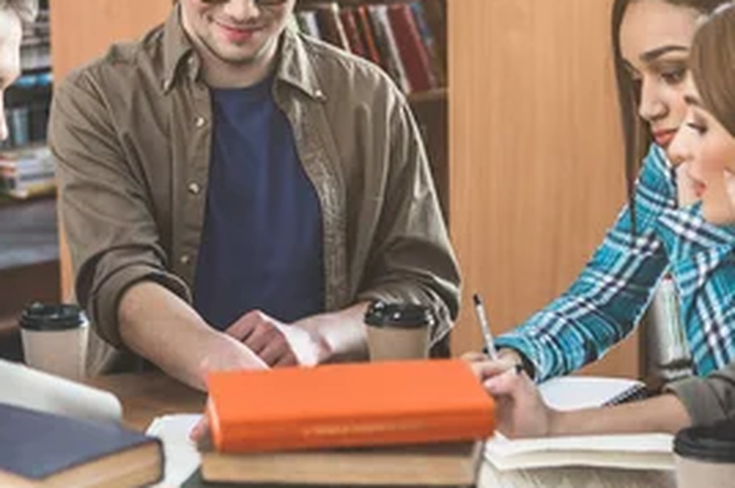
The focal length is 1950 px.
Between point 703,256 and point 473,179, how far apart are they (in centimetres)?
157

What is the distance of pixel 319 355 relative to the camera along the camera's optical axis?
91.5 inches

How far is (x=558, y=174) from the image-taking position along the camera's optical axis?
3754 mm

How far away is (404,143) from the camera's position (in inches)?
104

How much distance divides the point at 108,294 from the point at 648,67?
0.72 metres

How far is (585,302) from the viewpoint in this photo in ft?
7.95

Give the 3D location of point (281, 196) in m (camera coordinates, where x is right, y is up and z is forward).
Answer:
(-0.11, 0.06, 2.58)

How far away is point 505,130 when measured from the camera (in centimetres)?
383

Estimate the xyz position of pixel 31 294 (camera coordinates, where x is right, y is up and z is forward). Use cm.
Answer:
(-92, -14, 533)

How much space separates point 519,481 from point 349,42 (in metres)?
2.89

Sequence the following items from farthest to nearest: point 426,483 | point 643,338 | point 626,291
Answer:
point 643,338 > point 626,291 > point 426,483

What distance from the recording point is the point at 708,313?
234cm

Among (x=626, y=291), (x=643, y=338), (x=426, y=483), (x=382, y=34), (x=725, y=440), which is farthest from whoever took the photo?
(x=382, y=34)

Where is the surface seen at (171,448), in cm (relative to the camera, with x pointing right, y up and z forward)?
(-19, -20, 190)

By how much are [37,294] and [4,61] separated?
11.3 ft

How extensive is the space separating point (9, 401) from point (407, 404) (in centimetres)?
40

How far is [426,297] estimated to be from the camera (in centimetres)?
255

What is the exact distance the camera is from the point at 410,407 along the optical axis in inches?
52.7

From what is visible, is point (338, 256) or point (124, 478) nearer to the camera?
point (124, 478)

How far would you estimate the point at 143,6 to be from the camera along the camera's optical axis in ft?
13.8

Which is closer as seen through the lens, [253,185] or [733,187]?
[733,187]

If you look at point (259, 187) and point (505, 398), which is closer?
point (505, 398)

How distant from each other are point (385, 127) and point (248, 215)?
222 millimetres
